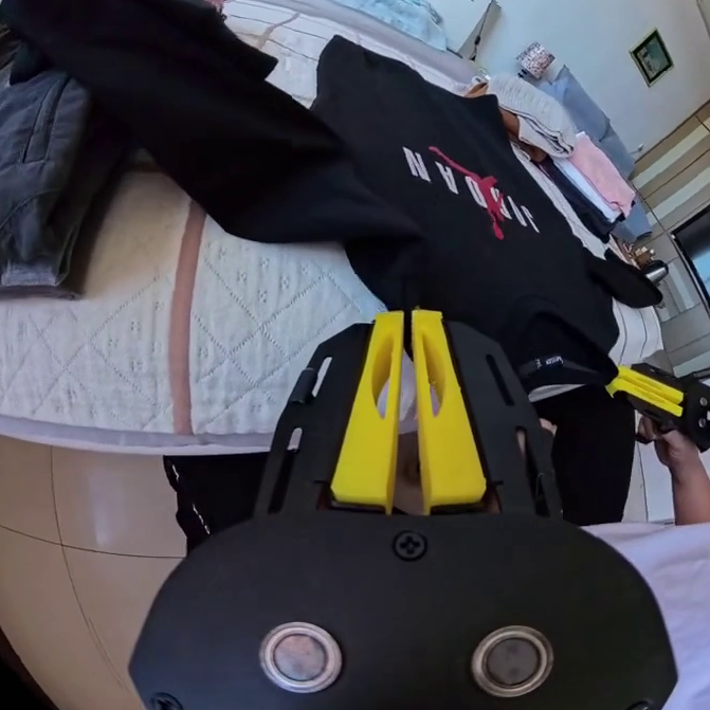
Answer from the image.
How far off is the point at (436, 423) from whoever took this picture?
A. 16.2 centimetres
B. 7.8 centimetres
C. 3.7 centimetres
B
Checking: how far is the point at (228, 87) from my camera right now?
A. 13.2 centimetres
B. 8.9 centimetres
A
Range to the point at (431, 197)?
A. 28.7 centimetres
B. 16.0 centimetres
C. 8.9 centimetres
A
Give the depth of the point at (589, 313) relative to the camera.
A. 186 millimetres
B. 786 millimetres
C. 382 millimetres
C
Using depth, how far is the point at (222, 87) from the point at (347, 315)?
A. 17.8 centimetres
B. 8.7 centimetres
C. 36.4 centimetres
A
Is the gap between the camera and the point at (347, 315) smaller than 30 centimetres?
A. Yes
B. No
A
